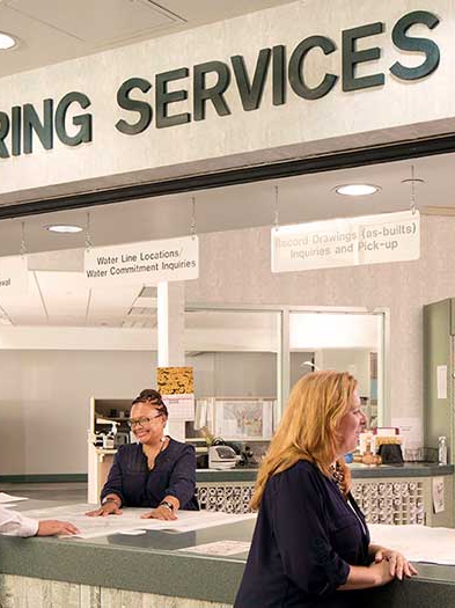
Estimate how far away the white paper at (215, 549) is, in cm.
373.6
